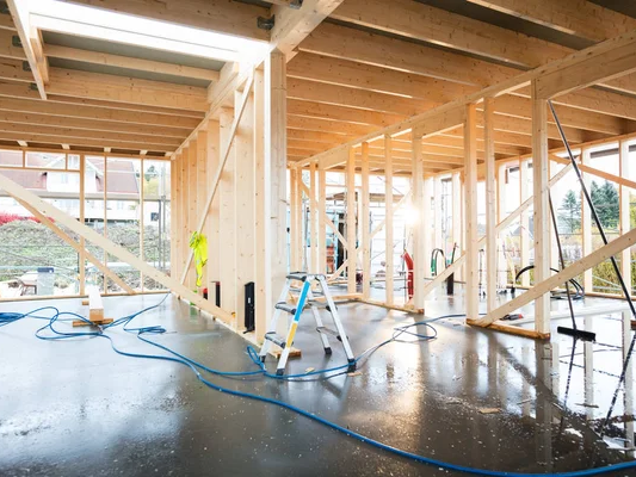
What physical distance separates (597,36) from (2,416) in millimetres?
5583

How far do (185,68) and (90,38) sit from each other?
1083mm

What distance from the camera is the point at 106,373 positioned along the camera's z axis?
3.62m

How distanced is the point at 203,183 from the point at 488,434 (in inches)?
234

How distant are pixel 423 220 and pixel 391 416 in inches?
167

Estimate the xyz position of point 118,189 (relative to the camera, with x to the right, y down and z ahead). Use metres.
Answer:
(-7.89, -1.96, 17.46)

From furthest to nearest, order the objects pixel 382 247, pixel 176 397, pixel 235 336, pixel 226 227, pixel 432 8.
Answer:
pixel 382 247 > pixel 226 227 > pixel 235 336 > pixel 432 8 > pixel 176 397

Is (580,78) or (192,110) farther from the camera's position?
(192,110)

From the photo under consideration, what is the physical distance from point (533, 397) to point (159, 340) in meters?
3.72

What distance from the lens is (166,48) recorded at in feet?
14.5

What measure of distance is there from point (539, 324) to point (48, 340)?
543cm

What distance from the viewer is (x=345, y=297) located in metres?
8.12

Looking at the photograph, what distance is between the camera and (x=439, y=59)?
4971 millimetres

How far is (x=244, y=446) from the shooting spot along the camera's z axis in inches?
90.2

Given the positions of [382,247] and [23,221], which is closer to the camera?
[23,221]

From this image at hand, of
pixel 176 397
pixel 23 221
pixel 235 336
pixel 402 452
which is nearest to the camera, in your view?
pixel 402 452

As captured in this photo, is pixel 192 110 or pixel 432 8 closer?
pixel 432 8

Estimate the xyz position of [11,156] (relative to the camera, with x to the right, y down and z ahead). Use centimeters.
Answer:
(-1029, -274, 1485)

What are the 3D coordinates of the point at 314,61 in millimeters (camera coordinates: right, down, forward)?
(-40, -2026, 5012)

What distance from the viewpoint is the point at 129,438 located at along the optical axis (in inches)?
94.7

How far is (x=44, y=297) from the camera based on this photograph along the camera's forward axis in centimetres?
842

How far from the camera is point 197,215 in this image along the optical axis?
301 inches

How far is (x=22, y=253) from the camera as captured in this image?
452 inches
